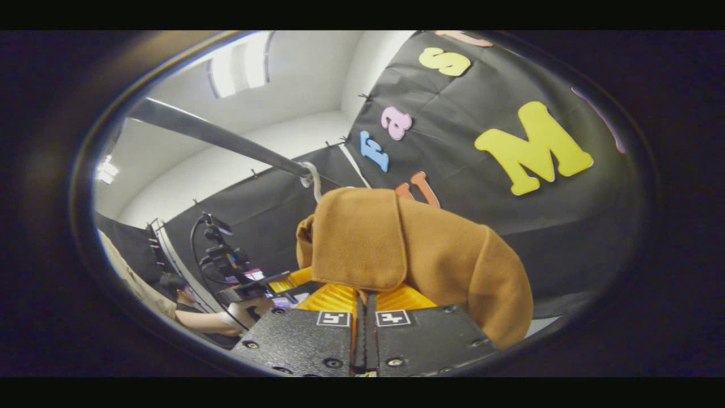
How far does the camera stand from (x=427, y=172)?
0.719 metres

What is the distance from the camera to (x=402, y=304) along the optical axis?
0.283 feet

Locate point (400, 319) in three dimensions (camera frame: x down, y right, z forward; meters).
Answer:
(0.054, 0.017, 0.064)

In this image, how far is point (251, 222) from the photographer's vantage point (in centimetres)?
105.2

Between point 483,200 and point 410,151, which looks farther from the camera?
point 410,151

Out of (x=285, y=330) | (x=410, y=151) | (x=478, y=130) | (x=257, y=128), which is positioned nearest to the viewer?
(x=285, y=330)

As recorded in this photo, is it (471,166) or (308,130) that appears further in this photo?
(308,130)

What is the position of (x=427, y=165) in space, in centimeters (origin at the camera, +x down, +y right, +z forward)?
(-26.5, 28.7, 69.3)

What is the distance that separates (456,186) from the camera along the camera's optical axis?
60.9 cm

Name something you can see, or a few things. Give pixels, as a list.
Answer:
- rail (215, 135)
- garment (396, 243)

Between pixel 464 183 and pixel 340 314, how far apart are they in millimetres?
670

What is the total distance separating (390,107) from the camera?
0.649 meters

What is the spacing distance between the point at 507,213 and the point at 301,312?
2.169ft

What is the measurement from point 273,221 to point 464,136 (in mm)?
1256

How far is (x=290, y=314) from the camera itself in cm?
6.6

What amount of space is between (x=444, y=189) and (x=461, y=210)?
0.420ft

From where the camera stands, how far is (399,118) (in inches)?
25.63

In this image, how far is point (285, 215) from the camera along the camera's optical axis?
1.150 metres
